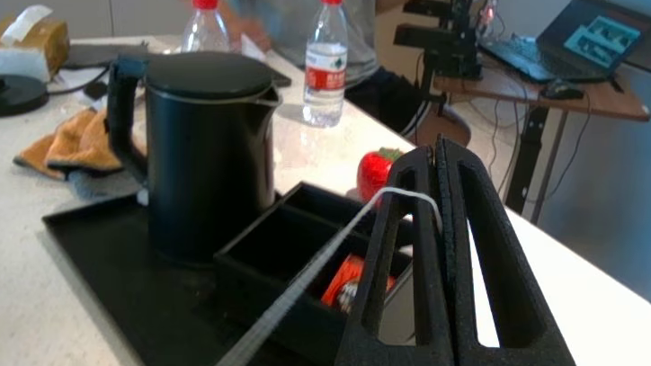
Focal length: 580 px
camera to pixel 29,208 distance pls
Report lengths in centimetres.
69.0 cm
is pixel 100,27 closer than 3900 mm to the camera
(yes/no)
yes
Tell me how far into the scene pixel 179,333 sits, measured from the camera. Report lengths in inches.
20.6 in
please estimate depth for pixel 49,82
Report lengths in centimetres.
100.2 cm
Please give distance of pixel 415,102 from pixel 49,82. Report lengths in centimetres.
85.6 cm
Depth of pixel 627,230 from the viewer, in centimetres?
165.1 cm
